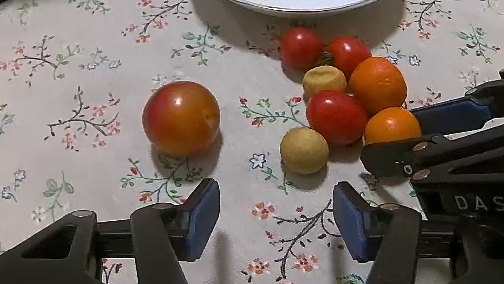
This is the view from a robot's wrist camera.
**Question:** Tallying items from right to left across the image, does the red tomato at (335, 115) get tallied before the red-orange tomato at (182, 112)?
(a) yes
(b) no
**Answer:** a

**Question:** Suppose the red-orange tomato at (182, 112) is moved to where the red tomato at (335, 115) now sits. Which way does it go in the image, right or left?
(a) left
(b) right
**Answer:** b

